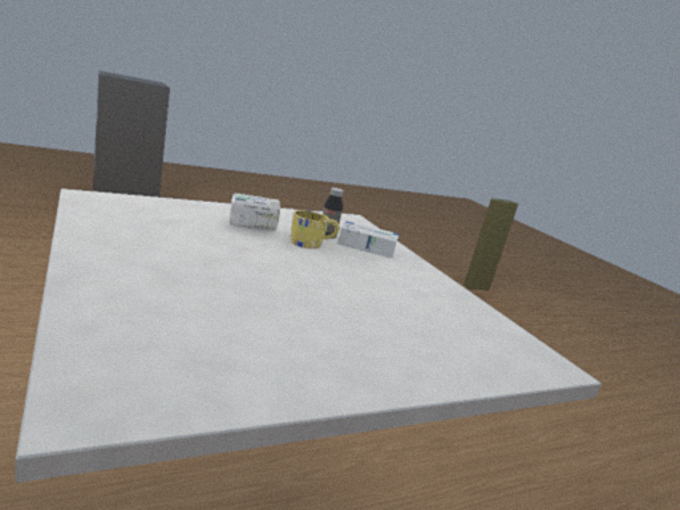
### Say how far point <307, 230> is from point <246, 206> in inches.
6.1

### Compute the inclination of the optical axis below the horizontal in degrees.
19

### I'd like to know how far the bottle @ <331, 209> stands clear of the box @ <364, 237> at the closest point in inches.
0.4

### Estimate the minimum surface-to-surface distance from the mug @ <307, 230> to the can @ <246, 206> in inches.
1.3

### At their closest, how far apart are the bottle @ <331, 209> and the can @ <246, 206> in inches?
4.3

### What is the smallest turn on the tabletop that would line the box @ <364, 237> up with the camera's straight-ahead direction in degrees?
84

